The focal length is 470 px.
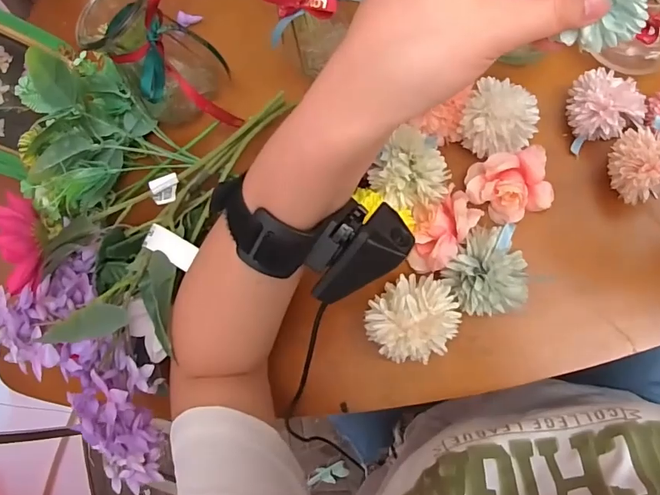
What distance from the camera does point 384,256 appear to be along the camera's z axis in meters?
0.239

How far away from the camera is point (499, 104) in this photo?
1.007 feet

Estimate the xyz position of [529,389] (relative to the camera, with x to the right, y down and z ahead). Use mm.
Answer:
(197, 154, 445)

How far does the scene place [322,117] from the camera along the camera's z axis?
18.3 centimetres

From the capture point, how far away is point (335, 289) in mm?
268

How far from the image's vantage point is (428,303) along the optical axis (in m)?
0.313

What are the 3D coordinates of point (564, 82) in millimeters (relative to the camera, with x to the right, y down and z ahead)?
(188, -135, 333)

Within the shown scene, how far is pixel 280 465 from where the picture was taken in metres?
0.268

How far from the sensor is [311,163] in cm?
19.5

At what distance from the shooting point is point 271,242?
22.9cm

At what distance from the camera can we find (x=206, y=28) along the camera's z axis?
46.3 cm
